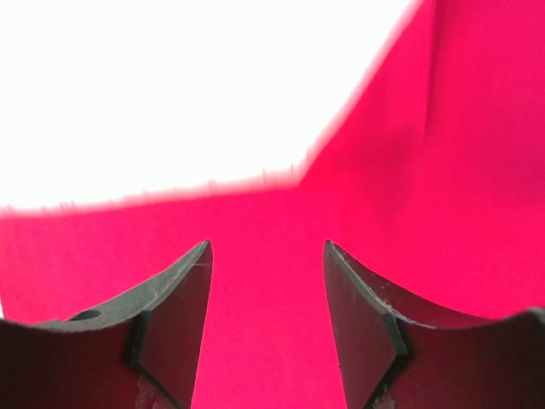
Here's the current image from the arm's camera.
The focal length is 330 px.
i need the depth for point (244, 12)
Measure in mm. 281 mm
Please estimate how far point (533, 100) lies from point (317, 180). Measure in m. 0.148 m
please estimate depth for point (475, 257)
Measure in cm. 22.3 cm
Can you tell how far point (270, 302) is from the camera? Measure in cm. 28.0 cm
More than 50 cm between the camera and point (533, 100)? nope
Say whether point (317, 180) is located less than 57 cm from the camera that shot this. yep
